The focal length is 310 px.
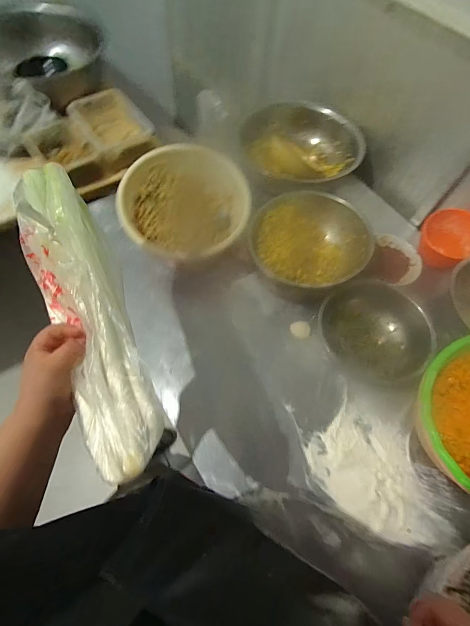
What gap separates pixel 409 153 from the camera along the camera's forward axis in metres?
0.81

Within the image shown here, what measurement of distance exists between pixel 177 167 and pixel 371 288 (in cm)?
53.1

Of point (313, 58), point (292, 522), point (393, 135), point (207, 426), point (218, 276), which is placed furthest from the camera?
point (313, 58)

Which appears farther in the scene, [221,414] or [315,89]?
[315,89]

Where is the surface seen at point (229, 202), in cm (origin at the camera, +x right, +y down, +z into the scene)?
(-1.2, -26.7, 74.9)

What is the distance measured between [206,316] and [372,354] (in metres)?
0.38

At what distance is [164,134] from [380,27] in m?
1.51

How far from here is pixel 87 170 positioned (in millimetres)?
912

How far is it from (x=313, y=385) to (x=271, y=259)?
0.924 ft

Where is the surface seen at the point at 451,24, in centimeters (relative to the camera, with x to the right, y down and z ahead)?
(43.3, -57.7, 62.1)

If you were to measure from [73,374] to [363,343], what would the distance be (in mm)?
579

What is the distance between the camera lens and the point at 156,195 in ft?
2.36

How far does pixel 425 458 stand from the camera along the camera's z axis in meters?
0.58

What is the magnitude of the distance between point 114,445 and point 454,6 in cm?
96.1

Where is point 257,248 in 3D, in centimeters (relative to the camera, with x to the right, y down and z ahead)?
(5.1, -14.3, 68.6)

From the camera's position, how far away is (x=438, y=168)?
2.482ft

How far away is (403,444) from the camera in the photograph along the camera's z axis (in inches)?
23.43

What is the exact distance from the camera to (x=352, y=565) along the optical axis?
506 millimetres

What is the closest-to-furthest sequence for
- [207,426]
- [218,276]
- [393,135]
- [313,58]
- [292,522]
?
[292,522] → [207,426] → [218,276] → [393,135] → [313,58]

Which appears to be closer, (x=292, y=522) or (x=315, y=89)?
(x=292, y=522)

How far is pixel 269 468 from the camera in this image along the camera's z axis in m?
0.57

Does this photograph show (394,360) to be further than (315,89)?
No

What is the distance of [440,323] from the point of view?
0.71 metres
